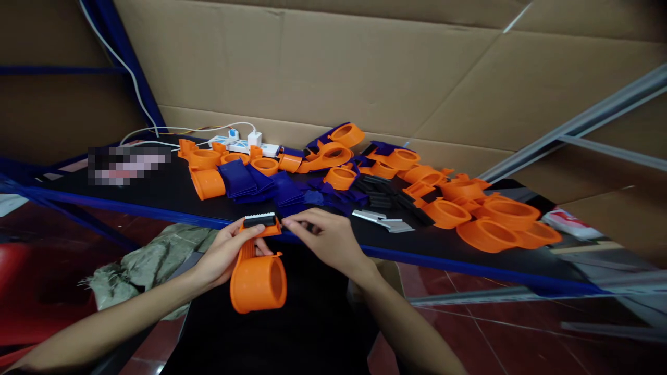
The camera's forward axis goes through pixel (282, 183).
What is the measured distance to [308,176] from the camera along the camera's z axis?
1.640ft

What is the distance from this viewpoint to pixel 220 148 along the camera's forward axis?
46.4 cm

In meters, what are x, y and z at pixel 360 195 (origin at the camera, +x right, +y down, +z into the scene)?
(0.192, 0.038, 0.410)

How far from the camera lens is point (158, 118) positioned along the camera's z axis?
0.53m

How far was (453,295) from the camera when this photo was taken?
52.4cm

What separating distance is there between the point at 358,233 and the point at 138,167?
23.34 inches

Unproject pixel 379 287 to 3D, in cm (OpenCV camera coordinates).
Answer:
(12.9, 18.2, 22.2)

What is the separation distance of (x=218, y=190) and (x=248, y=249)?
0.516ft

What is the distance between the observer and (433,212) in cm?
37.9

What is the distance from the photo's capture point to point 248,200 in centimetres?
34.1

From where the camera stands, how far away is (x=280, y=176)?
416mm

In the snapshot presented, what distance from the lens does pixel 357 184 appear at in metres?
0.46

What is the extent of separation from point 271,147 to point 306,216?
37.3 cm

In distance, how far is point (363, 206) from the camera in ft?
1.29

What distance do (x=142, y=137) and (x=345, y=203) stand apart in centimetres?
69.2

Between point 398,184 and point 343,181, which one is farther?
point 398,184

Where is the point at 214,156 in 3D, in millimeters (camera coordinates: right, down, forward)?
(-174, -93, 424)

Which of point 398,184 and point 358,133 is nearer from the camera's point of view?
point 358,133

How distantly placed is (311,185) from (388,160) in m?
0.29

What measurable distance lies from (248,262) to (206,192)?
0.18 metres
